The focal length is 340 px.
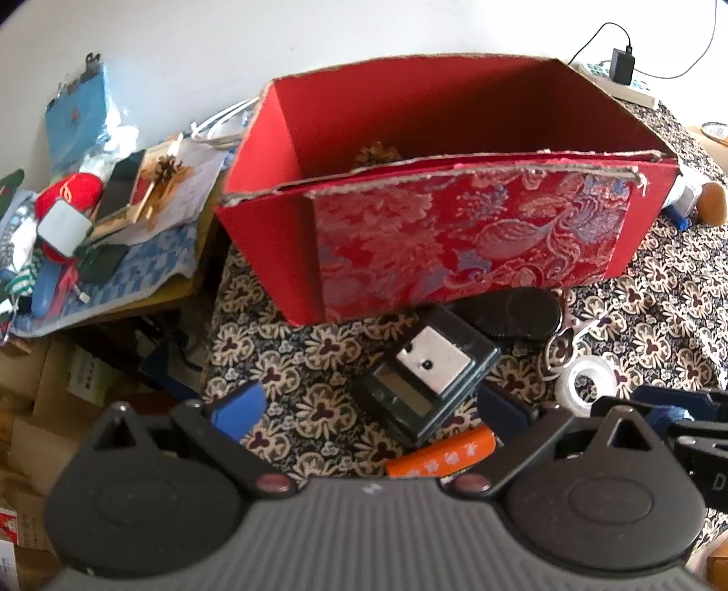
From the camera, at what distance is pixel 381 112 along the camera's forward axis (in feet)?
0.981

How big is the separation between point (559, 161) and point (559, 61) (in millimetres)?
211

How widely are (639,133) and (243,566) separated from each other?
30.6 cm

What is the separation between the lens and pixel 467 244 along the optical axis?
0.195 m

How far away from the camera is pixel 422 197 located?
0.525ft

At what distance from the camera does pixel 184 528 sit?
4.2 centimetres

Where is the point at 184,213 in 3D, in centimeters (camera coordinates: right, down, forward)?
(-24.1, -11.2, 36.8)

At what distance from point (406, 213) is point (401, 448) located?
5.73 inches

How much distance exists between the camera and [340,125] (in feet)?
1.005

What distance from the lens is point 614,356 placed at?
0.215 m

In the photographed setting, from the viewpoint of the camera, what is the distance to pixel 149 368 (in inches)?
26.40

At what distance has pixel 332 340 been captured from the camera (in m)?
0.255

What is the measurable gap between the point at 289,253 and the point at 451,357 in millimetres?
120

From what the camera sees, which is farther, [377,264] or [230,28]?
[230,28]

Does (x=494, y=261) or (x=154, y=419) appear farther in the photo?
(x=494, y=261)

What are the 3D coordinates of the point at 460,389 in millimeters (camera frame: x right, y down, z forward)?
(53, 55, 205)

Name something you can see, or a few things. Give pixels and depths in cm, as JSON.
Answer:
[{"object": "plain white wall", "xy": [183, 46], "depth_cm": 43.8}]

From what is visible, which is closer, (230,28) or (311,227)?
(311,227)
